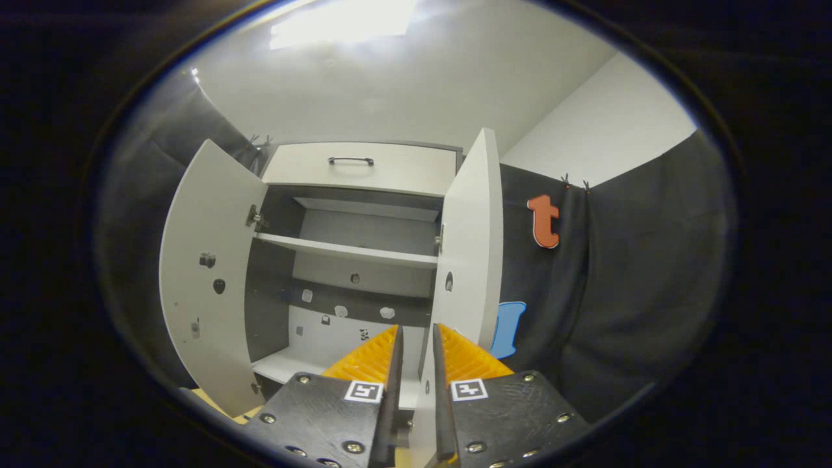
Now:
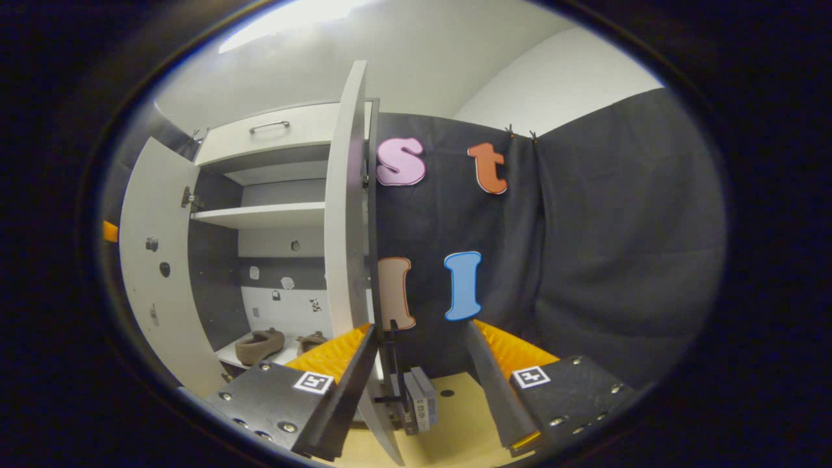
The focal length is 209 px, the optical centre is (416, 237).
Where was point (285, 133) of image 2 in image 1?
[369, 173]
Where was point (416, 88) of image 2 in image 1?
[473, 124]
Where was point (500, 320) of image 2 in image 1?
[527, 362]
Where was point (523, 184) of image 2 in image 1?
[573, 238]
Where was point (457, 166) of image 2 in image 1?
[517, 218]
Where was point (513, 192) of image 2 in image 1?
[563, 246]
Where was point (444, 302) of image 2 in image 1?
hidden
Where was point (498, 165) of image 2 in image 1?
[553, 219]
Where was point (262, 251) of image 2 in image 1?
[320, 277]
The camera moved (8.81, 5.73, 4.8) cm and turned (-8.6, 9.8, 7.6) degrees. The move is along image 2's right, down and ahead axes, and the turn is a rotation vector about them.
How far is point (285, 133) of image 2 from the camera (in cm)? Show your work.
Same point in image 1: (369, 173)
Lens distortion: too large to triangulate
Depth by eye ≈ 34.4 cm
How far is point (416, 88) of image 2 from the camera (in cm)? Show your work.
Same point in image 1: (473, 124)
Lens distortion: too large to triangulate
Depth by eye ≈ 154.2 cm
